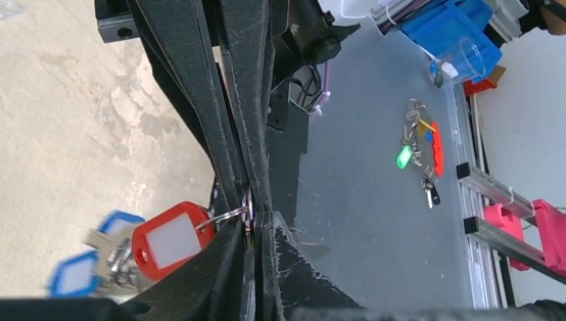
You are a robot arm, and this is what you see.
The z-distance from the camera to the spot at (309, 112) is 62.6 centimetres.
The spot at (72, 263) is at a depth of 36.7 centimetres.
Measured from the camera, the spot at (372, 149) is 69.8 centimetres away.
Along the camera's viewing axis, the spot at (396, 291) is 61.8 centimetres out.
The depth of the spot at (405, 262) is 65.3 centimetres.
